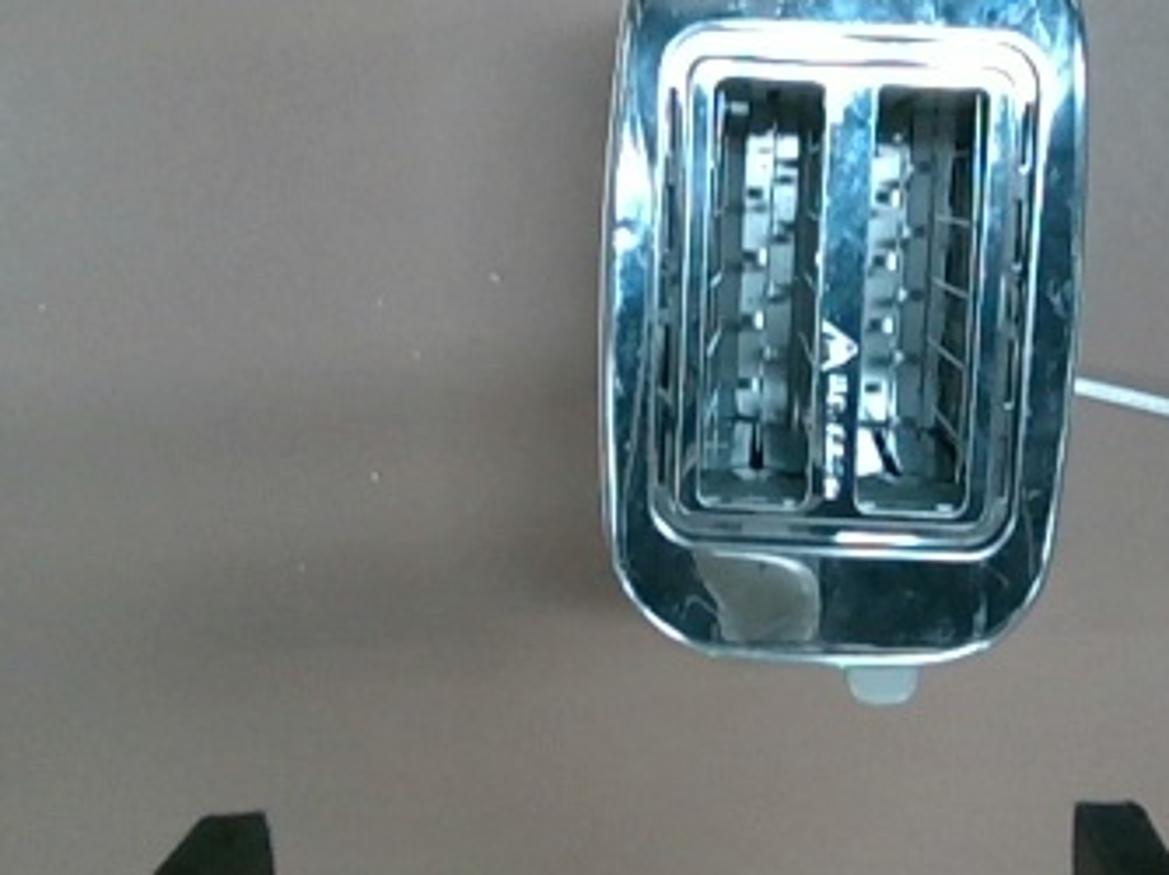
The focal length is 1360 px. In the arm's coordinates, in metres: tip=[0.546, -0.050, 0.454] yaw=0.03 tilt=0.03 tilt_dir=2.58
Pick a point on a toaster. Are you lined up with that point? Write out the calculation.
Toaster: pixel (845, 337)
Where the gripper would land: (747, 412)
Error right in the image ≈ 0.034 m
Error up in the image ≈ 0.031 m
Image right, in the arm's axes = (cos(yaw), sin(yaw)) = (cos(0.03), sin(0.03)) = (1.000, 0.030)
Image up, in the arm's axes = (-sin(yaw), cos(yaw)) = (-0.030, 1.000)
Move = error right × image right + error up × image up = 0.034 × (1.000, 0.030) + 0.031 × (-0.030, 1.000) = (0.033, 0.032) m
Target = tip + move = (0.546, -0.050) + (0.033, 0.032) = (0.579, -0.018) m
Distance to move = √(0.033² + 0.032²) = 0.046 m
Lined up (within 0.02 m)? 0.046 ≥ 0.02, so no
